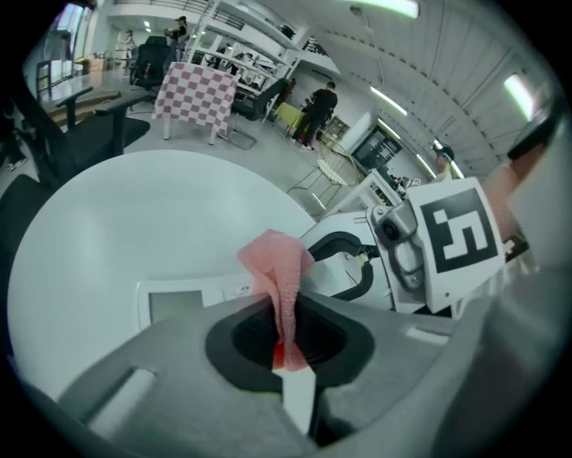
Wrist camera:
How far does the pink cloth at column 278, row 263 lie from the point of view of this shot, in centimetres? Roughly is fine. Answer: 10 centimeters.
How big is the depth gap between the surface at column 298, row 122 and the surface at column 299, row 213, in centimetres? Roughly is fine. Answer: 240 centimeters.
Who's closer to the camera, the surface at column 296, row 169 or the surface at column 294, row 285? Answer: The surface at column 294, row 285.
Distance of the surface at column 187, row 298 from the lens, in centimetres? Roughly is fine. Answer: 9 centimeters.
